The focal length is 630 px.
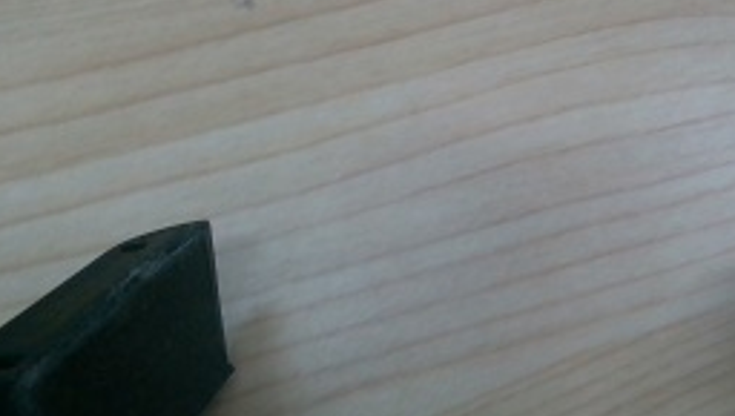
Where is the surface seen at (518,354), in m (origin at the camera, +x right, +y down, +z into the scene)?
(0.024, 0.023, 0.095)

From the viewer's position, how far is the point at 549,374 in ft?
0.304

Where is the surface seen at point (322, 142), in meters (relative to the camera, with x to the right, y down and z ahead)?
(-0.008, -0.012, 0.118)

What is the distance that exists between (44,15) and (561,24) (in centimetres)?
10.6

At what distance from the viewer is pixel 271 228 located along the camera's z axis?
0.111 m

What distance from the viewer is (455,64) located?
122 millimetres

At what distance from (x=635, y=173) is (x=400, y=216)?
0.043 m

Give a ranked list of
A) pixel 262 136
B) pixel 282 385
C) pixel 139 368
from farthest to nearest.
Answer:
1. pixel 262 136
2. pixel 282 385
3. pixel 139 368

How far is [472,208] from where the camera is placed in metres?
0.108

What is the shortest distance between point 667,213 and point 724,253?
0.012m

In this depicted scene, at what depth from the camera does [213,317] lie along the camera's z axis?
0.279ft

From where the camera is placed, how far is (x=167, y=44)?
0.436 feet

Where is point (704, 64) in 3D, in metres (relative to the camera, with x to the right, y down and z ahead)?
(0.066, -0.029, 0.116)

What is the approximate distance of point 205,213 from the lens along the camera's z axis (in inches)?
4.47

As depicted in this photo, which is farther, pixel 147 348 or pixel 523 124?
pixel 523 124

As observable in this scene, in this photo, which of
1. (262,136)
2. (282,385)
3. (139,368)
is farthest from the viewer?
(262,136)

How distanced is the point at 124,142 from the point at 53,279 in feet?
0.091

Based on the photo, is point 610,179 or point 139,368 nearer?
point 139,368

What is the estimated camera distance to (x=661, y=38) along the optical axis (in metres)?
0.120

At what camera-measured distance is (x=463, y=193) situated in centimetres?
10.9

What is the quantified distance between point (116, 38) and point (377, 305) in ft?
0.259

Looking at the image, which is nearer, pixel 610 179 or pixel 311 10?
pixel 610 179

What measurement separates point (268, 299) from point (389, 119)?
40 millimetres
